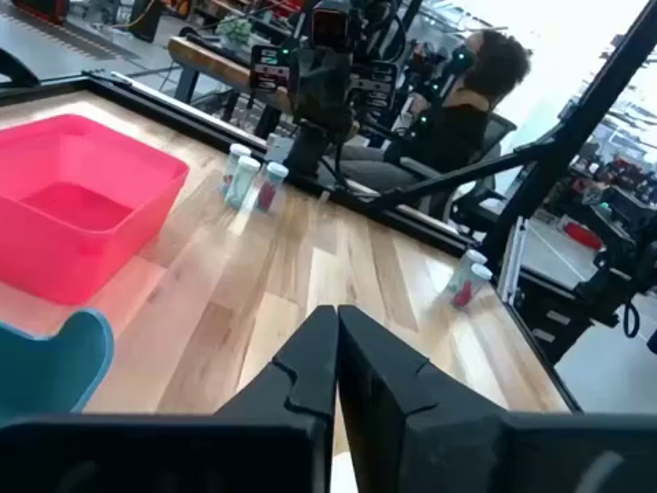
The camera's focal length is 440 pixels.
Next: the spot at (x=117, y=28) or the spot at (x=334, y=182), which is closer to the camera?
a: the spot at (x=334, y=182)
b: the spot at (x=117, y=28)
a: the spot at (x=334, y=182)
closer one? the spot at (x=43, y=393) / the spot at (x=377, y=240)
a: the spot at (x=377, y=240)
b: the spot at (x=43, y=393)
b: the spot at (x=43, y=393)
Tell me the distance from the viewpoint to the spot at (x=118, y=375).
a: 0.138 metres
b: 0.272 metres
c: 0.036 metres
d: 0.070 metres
b: 0.272 metres
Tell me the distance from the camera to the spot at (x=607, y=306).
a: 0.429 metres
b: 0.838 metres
b: 0.838 metres
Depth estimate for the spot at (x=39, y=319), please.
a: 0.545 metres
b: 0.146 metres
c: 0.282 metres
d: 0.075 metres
c: 0.282 metres
